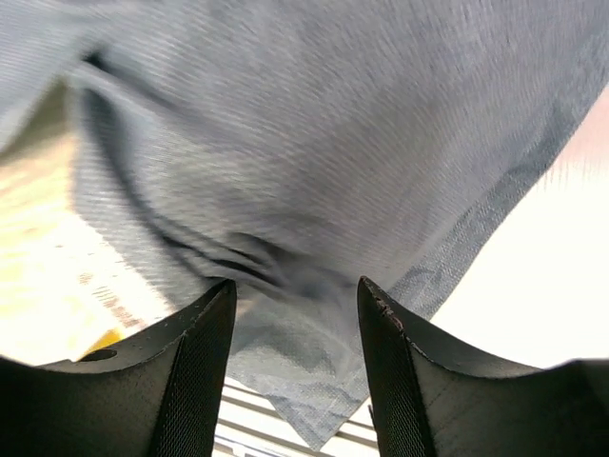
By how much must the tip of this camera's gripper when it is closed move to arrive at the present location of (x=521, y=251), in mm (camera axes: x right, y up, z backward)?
(174, 4, -141)

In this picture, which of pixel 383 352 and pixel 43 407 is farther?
pixel 383 352

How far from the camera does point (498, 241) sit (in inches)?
11.61

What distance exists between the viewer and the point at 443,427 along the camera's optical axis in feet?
0.205

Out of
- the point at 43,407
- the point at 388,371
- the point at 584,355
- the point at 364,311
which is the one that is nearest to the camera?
the point at 43,407

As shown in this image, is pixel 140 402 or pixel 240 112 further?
pixel 240 112

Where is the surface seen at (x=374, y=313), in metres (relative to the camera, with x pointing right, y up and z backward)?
(0.022, -0.026, -0.118)

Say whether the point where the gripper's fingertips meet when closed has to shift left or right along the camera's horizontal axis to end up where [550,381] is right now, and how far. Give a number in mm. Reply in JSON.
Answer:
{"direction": "right", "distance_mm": 31}

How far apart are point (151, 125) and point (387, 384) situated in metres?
0.102

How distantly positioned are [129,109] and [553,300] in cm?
31.4

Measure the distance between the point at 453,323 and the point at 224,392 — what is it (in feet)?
0.857

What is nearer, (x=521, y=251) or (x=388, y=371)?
(x=388, y=371)

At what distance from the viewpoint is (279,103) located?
12.3 cm

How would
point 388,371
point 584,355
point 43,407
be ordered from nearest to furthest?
point 43,407
point 388,371
point 584,355

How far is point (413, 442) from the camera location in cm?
7.8

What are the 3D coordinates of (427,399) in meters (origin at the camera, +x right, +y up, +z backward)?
(0.023, -0.031, -0.069)

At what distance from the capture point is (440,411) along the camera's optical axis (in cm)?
6.3

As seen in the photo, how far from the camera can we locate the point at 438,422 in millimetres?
65

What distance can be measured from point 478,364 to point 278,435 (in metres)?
0.385

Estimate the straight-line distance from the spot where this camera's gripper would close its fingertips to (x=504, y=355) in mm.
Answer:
243

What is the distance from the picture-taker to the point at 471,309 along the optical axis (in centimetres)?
30.9

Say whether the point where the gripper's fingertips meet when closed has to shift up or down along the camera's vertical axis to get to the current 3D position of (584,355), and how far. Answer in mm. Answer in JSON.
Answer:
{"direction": "down", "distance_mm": 75}

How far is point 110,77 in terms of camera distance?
0.369 feet

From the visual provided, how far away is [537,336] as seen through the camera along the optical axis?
0.293 metres

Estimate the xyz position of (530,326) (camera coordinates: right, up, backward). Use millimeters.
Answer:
(180, -75, -295)

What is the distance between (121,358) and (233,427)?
400 millimetres

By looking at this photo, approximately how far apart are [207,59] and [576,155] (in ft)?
0.905
